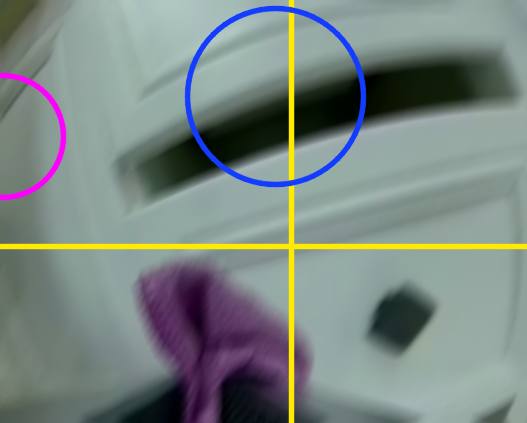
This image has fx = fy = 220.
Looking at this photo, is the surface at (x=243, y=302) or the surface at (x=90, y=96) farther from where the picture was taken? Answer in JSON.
{"answer": "surface at (x=90, y=96)"}
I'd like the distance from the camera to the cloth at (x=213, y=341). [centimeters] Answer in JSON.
{"answer_cm": 8.2}
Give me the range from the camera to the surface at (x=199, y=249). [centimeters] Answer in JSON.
{"answer_cm": 12.4}
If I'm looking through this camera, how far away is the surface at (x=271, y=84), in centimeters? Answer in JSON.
{"answer_cm": 11.9}
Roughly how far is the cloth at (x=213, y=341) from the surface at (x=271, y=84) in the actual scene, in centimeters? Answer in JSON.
{"answer_cm": 13.3}
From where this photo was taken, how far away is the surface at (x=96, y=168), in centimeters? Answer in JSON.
{"answer_cm": 13.2}
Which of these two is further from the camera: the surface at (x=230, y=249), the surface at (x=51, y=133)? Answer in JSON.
{"answer": "surface at (x=51, y=133)"}
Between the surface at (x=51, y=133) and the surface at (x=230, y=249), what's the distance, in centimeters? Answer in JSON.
{"answer_cm": 19.8}
